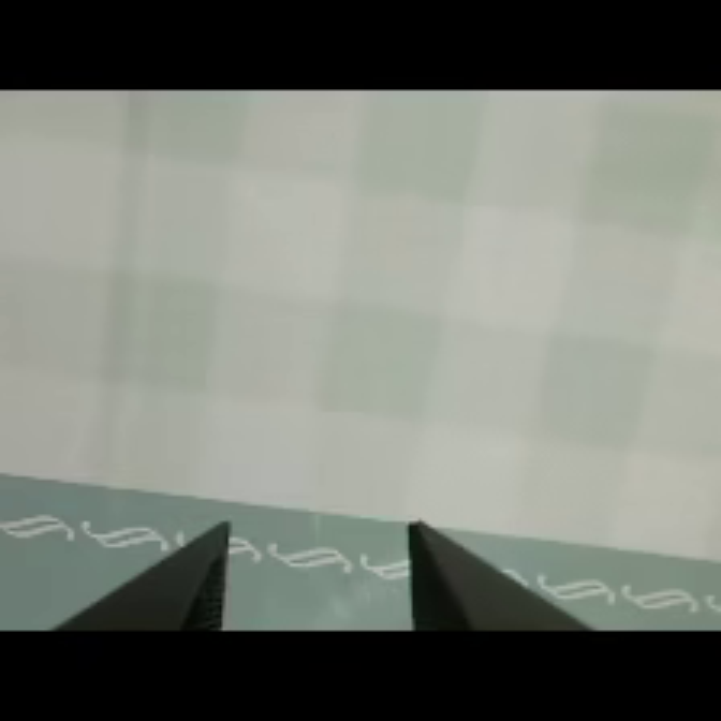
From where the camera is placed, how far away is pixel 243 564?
0.984ft

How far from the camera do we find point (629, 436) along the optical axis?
0.965ft

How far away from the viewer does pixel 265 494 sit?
0.958 feet

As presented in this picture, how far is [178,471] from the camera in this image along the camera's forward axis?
28.8 centimetres

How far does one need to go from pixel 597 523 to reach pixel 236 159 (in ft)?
0.661

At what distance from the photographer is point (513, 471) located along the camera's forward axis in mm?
295

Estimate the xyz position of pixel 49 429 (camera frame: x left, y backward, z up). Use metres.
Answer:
(0.100, -0.281, -0.011)

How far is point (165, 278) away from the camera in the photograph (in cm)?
26.9

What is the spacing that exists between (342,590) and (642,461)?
132 mm

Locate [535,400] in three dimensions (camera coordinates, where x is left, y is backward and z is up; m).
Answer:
(-0.087, -0.288, 0.000)

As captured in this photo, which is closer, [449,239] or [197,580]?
[197,580]

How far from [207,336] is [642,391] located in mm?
170

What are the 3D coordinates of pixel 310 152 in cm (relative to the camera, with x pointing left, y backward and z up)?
(0.1, -25.9, 8.7)

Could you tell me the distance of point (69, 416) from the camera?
0.919ft

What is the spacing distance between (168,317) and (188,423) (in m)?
0.041

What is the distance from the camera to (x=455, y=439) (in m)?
0.291

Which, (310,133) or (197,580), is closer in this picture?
(197,580)

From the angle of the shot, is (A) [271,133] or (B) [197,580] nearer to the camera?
(B) [197,580]

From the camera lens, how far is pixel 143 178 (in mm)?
258
